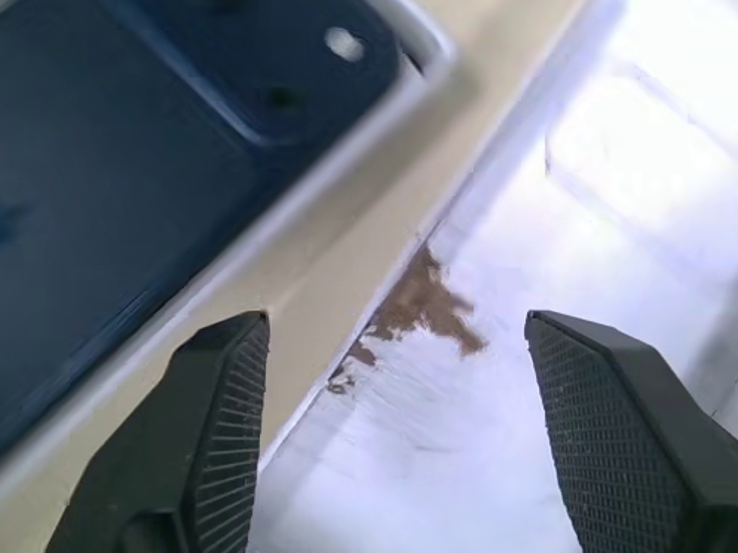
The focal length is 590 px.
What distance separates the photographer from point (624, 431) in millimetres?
71

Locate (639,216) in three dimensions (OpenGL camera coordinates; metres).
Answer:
(0.093, 0.021, -0.206)

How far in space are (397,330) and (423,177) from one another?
0.168 feet

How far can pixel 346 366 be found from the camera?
0.598 feet

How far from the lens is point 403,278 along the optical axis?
0.189 metres

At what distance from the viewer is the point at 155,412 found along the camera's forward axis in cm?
6.8

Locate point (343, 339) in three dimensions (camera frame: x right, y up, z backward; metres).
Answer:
(-0.008, -0.020, -0.183)

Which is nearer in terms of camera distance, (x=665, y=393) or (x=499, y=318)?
(x=665, y=393)

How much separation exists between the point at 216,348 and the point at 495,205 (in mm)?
139

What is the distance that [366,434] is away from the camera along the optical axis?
180mm

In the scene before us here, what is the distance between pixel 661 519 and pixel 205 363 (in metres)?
0.056

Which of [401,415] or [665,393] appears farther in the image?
[401,415]

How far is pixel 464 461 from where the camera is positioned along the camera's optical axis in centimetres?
18.1

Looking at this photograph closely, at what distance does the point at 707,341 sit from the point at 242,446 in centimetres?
17.7

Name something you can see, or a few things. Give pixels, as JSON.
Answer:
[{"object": "lid", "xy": [517, 424]}]

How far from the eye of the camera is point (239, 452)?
7.6 cm

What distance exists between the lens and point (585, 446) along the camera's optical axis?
8.1 cm
